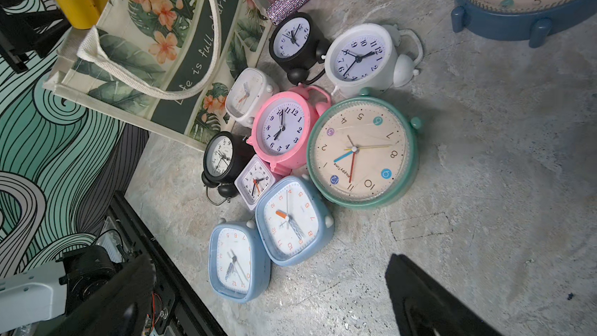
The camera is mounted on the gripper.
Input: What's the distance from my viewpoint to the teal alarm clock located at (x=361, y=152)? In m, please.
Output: Roughly 0.283 meters
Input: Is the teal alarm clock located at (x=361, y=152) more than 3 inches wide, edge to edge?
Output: Yes
